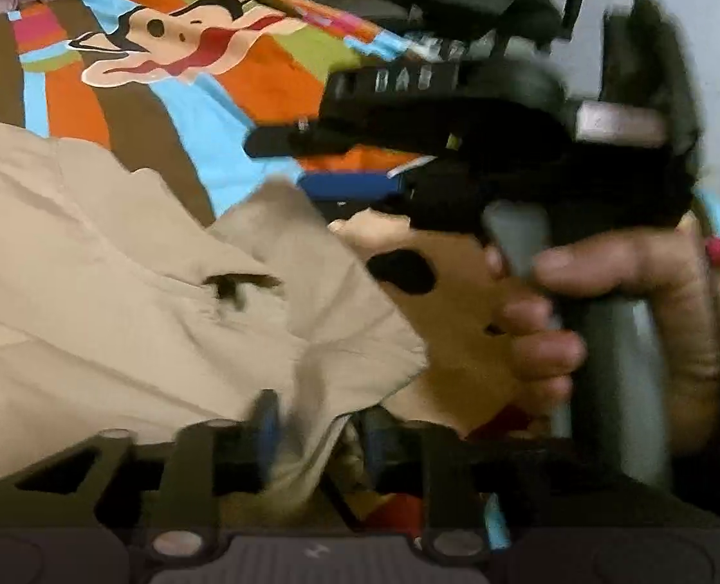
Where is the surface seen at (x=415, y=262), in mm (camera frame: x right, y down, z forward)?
(33, -18, 283)

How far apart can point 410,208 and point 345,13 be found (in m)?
0.50

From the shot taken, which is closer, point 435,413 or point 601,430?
point 601,430

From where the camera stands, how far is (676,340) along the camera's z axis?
0.470 feet

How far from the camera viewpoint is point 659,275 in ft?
0.46

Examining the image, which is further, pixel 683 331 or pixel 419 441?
pixel 683 331

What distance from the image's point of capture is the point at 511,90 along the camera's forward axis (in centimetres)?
12.7

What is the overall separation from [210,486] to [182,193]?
31.0 cm

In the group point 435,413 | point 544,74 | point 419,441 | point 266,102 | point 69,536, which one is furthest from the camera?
point 266,102

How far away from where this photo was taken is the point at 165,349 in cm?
17.4

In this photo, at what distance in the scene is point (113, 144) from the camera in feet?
1.27

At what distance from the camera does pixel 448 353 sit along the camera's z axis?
23.9 centimetres

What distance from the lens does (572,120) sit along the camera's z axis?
0.13 m

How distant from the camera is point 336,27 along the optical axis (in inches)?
21.00

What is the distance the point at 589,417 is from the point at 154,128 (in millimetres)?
433

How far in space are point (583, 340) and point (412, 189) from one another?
0.359ft

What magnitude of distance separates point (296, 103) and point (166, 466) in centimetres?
41.1

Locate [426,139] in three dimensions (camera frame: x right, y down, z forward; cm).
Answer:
(2.4, -5.2, 15.7)

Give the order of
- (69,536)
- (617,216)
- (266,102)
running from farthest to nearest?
(266,102), (617,216), (69,536)

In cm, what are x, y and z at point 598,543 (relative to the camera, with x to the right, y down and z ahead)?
(3.5, 3.6, 5.5)

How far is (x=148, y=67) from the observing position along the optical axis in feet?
1.68

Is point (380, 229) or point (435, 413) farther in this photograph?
point (380, 229)

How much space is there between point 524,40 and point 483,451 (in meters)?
1.03
